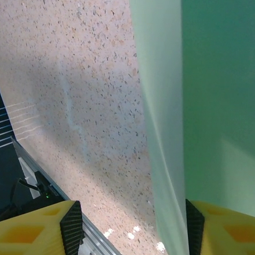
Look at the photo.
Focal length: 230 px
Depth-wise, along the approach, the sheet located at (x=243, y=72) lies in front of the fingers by 1.1 in.
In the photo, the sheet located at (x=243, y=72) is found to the right of the gripper.
